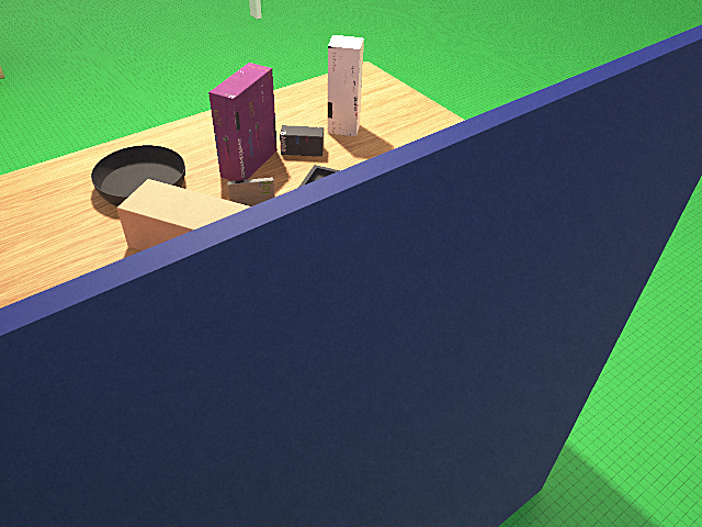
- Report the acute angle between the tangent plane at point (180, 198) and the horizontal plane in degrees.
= 0
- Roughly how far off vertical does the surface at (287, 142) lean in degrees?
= 0
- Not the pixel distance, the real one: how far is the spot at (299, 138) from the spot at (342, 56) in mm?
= 157
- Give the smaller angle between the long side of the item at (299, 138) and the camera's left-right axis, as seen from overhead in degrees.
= 2
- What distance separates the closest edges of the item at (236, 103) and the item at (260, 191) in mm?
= 52
